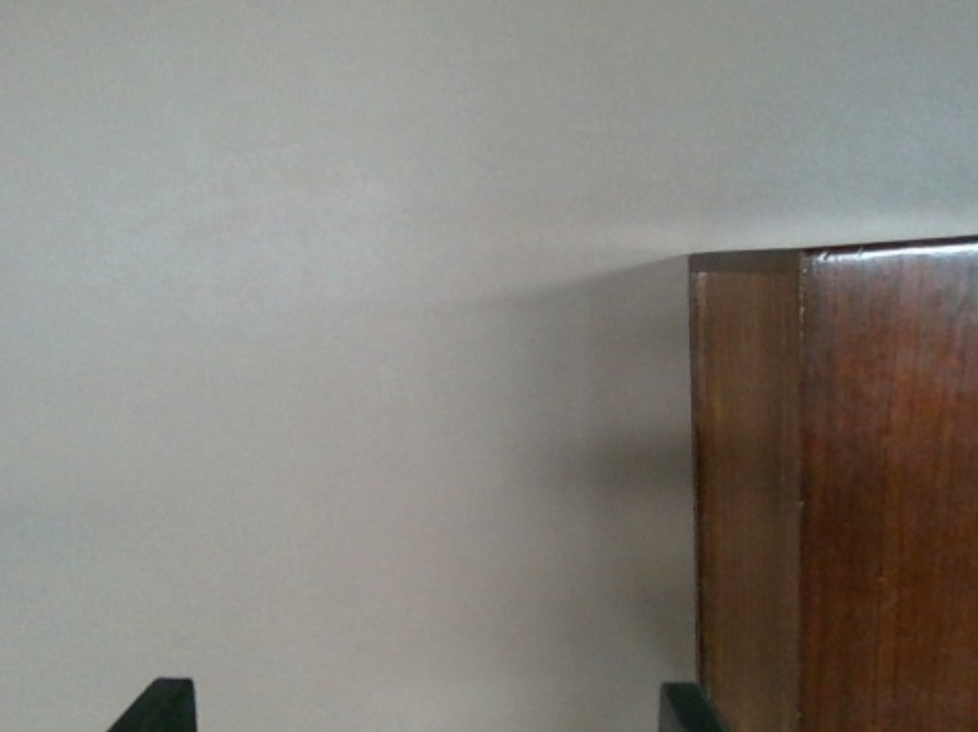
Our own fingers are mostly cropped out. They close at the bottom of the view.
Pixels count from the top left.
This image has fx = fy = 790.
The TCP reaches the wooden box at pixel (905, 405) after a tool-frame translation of 200 mm to the right, 55 mm up and 188 mm forward.
